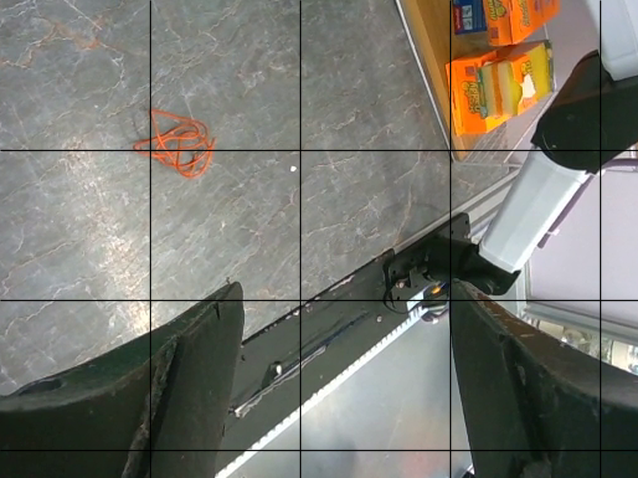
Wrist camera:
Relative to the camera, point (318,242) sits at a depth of 55.7 cm.
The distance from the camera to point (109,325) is 41.4 cm.
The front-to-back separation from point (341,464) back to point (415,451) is 11.7 cm.
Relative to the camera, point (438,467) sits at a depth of 82.3 cm.
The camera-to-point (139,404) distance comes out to 7.7 cm.
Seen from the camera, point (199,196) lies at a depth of 44.8 cm.
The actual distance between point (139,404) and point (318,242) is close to 48.1 cm.
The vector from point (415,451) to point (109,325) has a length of 54.2 cm.
